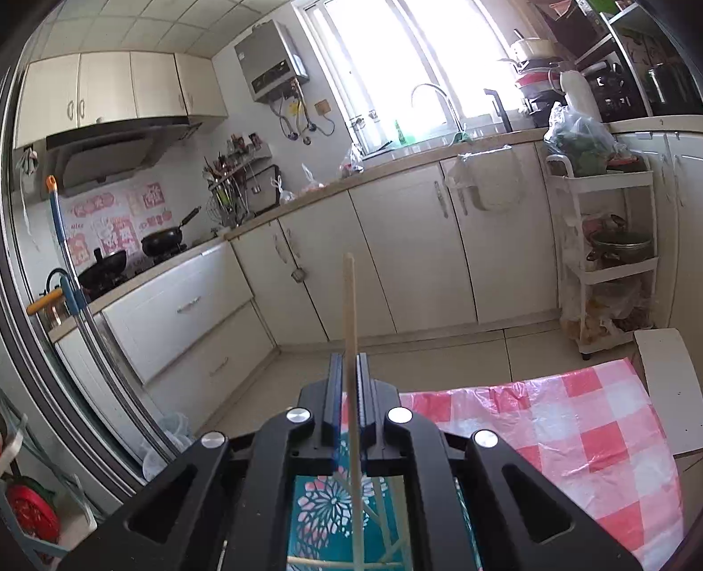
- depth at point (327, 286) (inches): 50
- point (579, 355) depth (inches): 28
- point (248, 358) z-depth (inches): 54
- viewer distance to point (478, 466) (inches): 2
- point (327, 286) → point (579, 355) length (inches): 44
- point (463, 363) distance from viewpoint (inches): 39
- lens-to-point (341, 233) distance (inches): 44
